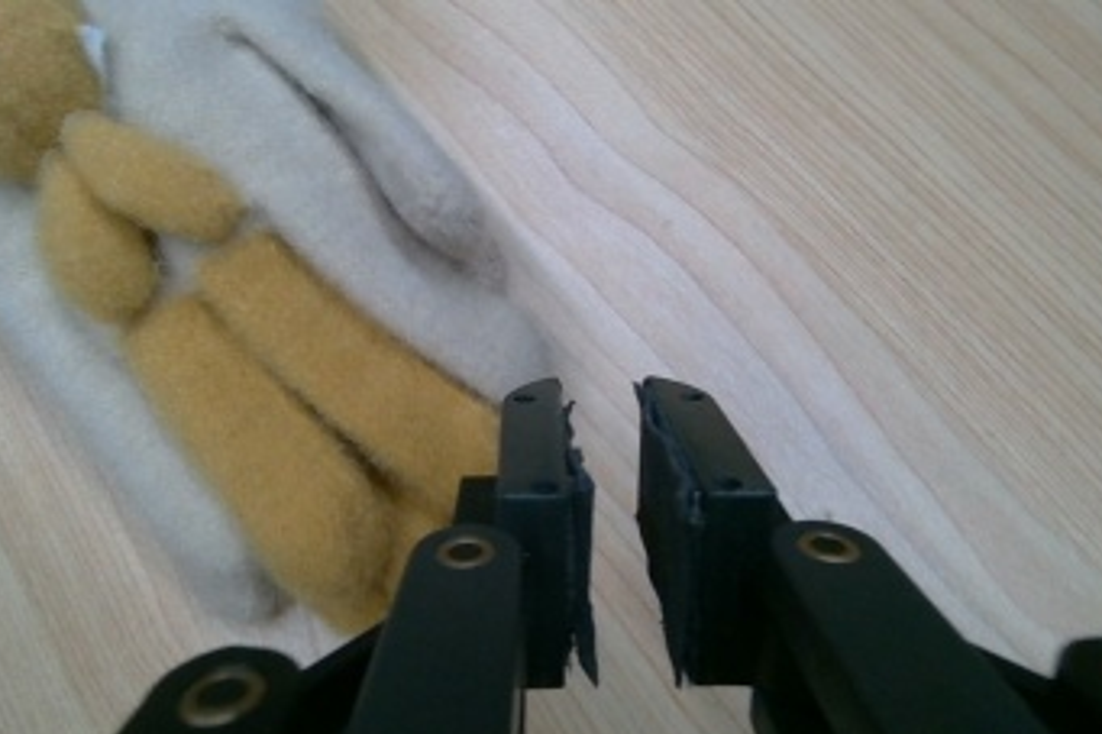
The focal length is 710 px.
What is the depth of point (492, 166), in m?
0.170
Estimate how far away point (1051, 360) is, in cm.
16.0
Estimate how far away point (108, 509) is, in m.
0.142
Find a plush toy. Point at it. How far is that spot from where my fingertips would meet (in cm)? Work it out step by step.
Where the fingertips would meet: at (597, 428), depth ≈ 11.2 cm
Plush toy: at (231, 276), depth ≈ 12.5 cm
Forward = object depth - fingertip depth = 12.5 - 11.2 = 1.3 cm
Right of the fingertips ≈ -6.4 cm
Down from the fingertips ≈ -2.6 cm
Total distance = sqrt(forward^2 + right^2 + down^2) = sqrt(1.3^2 + (-6.4)^2 + (-2.6)^2) = 7.0 cm
